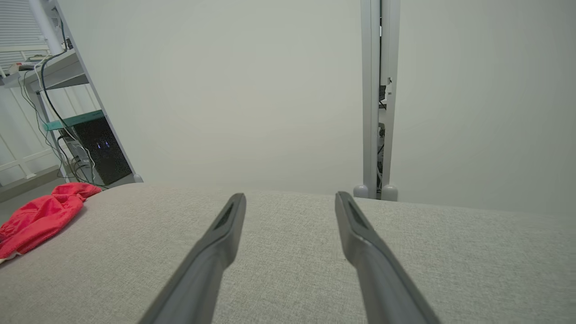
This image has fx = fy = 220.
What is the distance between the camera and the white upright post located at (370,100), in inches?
approximately 19.7 in
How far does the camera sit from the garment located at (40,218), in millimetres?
approximately 354 mm
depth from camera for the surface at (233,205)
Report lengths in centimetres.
approximately 9.6 cm
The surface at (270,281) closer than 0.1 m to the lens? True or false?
false
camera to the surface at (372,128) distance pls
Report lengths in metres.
approximately 0.529 m
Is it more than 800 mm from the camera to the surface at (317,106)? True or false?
false
